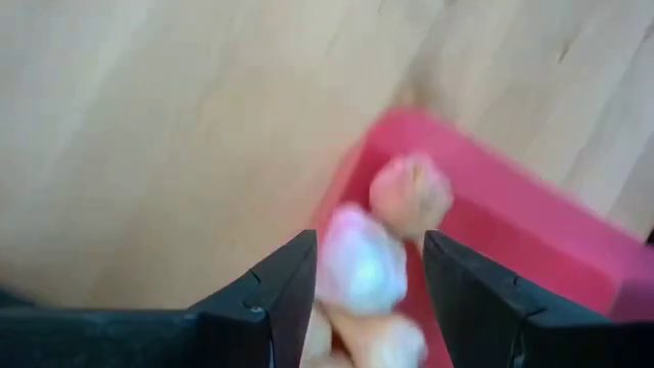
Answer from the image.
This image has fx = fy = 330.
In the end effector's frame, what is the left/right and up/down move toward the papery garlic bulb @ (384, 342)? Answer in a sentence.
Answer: The in-plane displacement from the gripper axis to the papery garlic bulb @ (384, 342) amounts to 1.8 cm to the right and 8.0 cm down.
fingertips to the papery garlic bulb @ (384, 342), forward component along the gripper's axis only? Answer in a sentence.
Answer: The axial distance from the jaws to the papery garlic bulb @ (384, 342) is 3.8 cm.
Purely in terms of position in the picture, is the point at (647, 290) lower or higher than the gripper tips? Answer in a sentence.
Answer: In the picture, the point at (647, 290) appears lower than the gripper tips.
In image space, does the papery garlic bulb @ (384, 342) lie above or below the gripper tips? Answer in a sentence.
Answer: The papery garlic bulb @ (384, 342) appears below the gripper tips in the shot.
